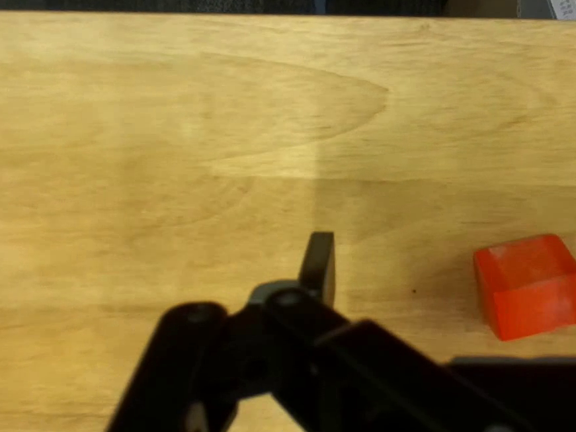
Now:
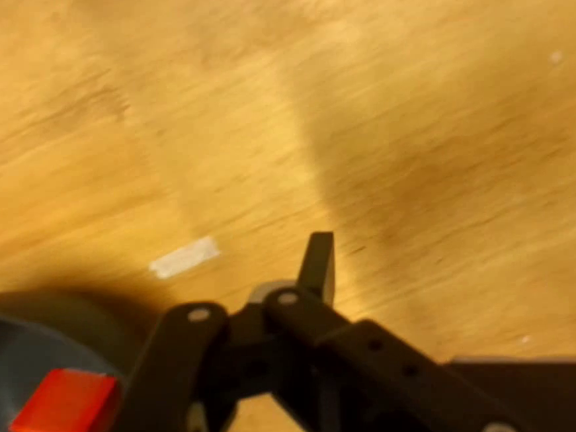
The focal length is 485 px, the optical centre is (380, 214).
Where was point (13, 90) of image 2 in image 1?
[20, 380]
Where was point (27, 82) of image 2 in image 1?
[36, 380]
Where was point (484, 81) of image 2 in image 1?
out of view
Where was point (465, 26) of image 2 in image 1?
out of view
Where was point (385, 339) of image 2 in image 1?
on the gripper
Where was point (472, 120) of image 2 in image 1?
out of view
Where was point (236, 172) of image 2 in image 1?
out of view
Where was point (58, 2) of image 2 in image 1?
[97, 339]
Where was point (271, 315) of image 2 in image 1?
on the gripper
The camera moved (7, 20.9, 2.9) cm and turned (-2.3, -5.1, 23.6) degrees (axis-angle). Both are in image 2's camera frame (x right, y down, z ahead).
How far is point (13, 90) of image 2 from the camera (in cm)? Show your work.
In image 1: (20, 380)
Lens distortion: small
Without the rotation = (20, 380) rotated by (2.3, 5.1, -23.6) degrees = (171, 463)
Parallax in y = 463 - 90 = 373 px
Pixels from centre = 463 - 214 = 249 px
Depth = (focal length * move down - pixels from centre * move ahead) / parallax = (485 * 20.9 - 249 * 2.9) / 373 = (10136.5 - 722.1) / 373 = 9414.4 / 373 = 25.2 cm
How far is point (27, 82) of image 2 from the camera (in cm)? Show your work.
In image 1: (36, 380)
Lens distortion: small
Without the rotation = (36, 380) rotated by (2.3, 5.1, -23.6) degrees = (184, 458)
Parallax in y = 458 - 82 = 376 px
Pixels from centre = 458 - 214 = 244 px
Depth = (focal length * move down - pixels from centre * move ahead) / parallax = (485 * 20.9 - 244 * 2.9) / 376 = (10136.5 - 707.6) / 376 = 9428.9 / 376 = 25.1 cm
